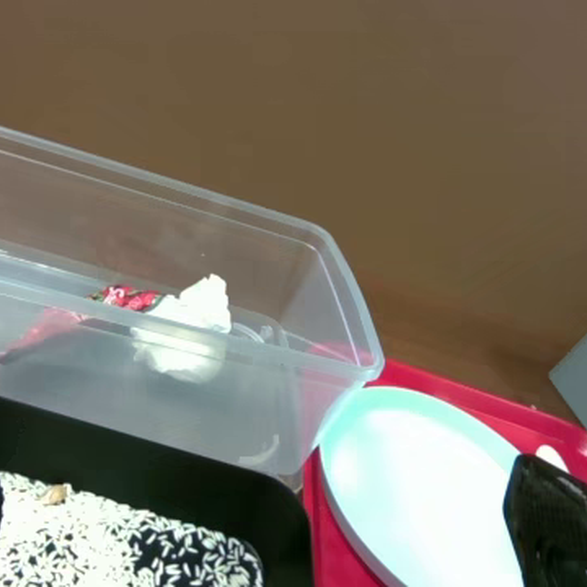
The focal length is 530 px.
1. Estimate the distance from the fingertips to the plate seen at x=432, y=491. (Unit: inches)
12.2
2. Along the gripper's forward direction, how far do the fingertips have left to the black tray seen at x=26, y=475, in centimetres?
12.8
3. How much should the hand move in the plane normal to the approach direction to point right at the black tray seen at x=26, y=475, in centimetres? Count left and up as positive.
11.5, -12.7
